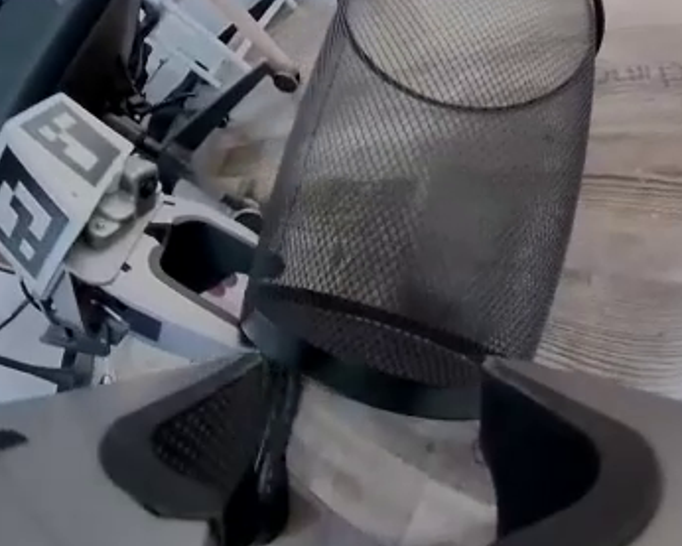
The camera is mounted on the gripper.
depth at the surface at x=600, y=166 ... 20.2cm
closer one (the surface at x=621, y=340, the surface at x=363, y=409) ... The surface at x=621, y=340
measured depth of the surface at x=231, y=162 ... 74.6cm
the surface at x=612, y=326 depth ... 18.1cm
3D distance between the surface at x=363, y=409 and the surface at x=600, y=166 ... 33.2cm
